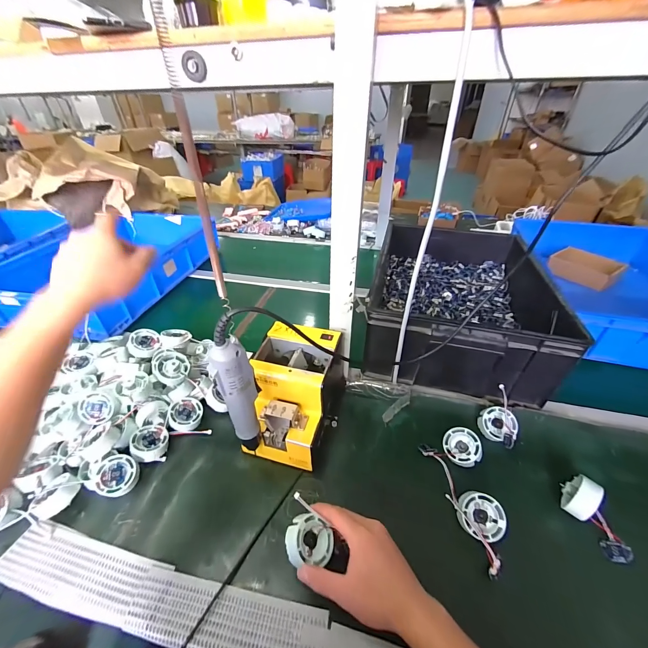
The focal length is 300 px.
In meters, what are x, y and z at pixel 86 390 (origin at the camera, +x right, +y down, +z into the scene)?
(-0.431, 0.120, 0.545)

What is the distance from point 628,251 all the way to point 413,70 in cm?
110.4

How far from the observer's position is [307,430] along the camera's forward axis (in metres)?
0.444

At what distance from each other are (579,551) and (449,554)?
0.568ft

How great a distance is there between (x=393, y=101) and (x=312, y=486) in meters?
1.034

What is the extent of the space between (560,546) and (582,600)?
5.4cm

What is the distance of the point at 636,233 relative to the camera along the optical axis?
961 millimetres

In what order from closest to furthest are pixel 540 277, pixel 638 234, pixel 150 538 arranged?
1. pixel 150 538
2. pixel 540 277
3. pixel 638 234

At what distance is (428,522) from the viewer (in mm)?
436

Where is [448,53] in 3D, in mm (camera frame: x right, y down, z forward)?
(146, -315, 350)

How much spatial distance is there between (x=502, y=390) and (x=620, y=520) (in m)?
0.210

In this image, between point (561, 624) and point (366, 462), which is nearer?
point (561, 624)

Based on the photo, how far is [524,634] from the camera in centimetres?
33.7

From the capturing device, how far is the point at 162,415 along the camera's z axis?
53.0 centimetres

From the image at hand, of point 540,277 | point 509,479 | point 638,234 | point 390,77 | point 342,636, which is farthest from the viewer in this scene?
point 638,234

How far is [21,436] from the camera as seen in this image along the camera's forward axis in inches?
10.97

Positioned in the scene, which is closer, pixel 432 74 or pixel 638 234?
pixel 432 74

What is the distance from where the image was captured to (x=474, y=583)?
0.380 meters

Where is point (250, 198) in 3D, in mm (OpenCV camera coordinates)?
(-610, -1043, 2502)

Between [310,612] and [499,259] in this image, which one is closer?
[310,612]

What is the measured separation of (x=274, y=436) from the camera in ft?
1.467

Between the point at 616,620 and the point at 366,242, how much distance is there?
109.3 centimetres

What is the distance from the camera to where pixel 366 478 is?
1.641 ft
